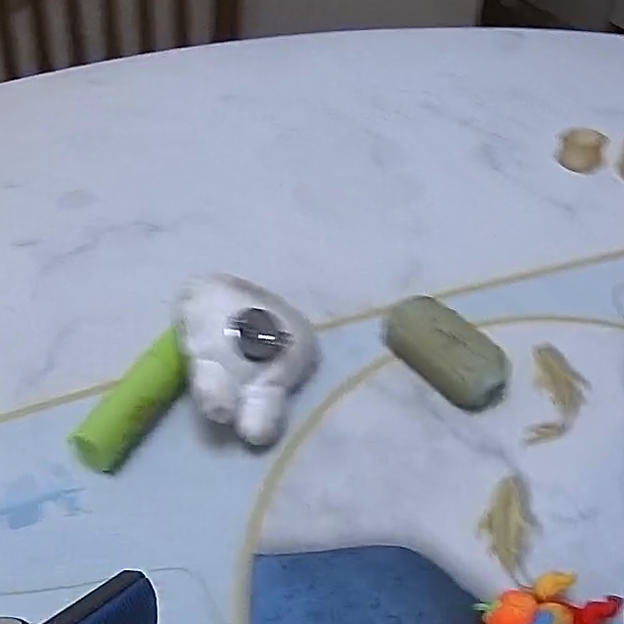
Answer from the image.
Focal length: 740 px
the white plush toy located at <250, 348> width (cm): 5
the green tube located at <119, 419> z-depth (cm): 22
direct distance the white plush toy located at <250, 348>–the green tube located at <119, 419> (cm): 5
